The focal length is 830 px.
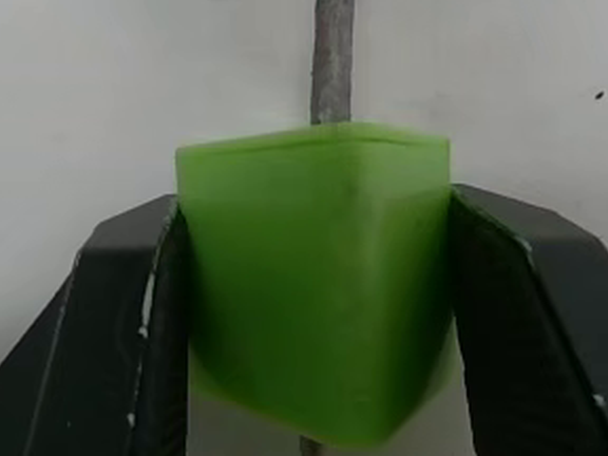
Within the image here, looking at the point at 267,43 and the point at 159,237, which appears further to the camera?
the point at 267,43

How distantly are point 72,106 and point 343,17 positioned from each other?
35 mm

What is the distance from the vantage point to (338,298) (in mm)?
82

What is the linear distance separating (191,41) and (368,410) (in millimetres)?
49

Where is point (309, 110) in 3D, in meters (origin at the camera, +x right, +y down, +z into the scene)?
(0.001, -0.014, 0.101)

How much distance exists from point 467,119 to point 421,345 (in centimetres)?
3.0

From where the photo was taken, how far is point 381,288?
0.270 feet

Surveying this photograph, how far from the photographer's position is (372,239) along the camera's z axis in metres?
0.08

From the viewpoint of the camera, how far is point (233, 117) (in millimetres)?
100

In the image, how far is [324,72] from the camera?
10.0 centimetres

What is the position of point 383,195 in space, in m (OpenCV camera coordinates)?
(0.008, -0.003, 0.082)

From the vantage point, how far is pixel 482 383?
0.09 metres

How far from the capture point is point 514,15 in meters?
0.11

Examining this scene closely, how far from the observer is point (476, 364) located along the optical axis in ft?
0.29

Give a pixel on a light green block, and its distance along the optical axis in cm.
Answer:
(315, 279), 8.3 cm

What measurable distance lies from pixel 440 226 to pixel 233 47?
34mm

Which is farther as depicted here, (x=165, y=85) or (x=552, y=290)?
(x=165, y=85)
